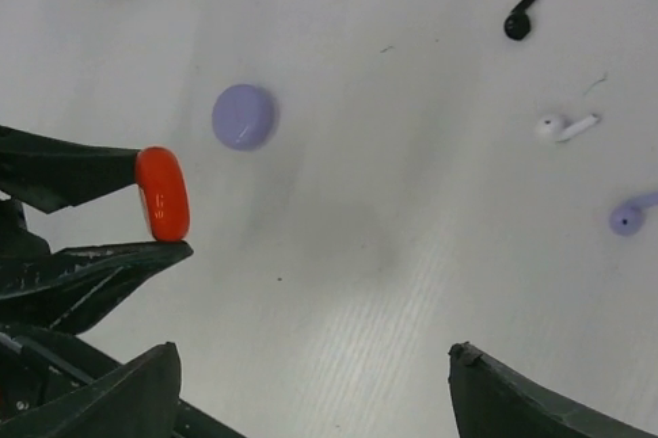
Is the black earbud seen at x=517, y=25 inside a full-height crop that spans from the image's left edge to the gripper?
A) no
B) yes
A)
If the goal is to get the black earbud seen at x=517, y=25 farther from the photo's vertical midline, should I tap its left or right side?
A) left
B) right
A)
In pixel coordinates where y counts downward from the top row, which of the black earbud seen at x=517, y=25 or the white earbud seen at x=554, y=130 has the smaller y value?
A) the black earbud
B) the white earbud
A)
